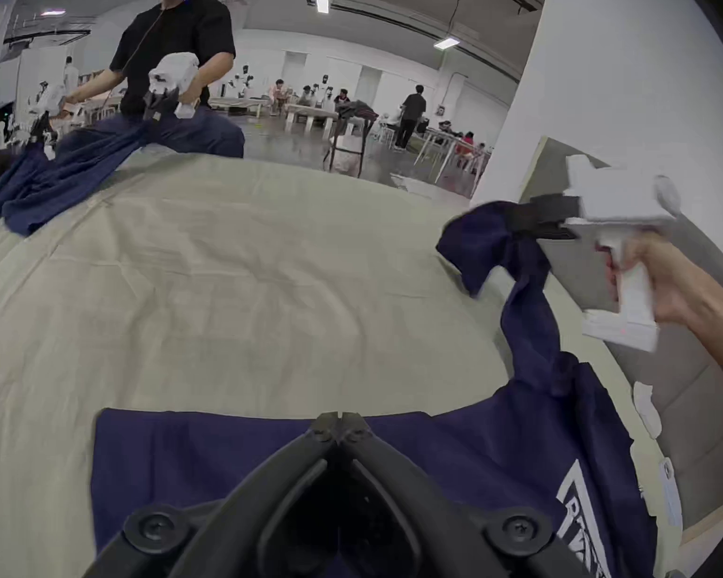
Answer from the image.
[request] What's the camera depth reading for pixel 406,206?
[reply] 655 millimetres
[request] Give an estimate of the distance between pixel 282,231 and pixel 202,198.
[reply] 181 millimetres
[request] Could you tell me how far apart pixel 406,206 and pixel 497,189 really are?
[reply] 771 millimetres
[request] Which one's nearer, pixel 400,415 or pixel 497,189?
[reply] pixel 400,415
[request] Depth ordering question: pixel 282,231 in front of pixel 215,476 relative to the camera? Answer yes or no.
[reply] no
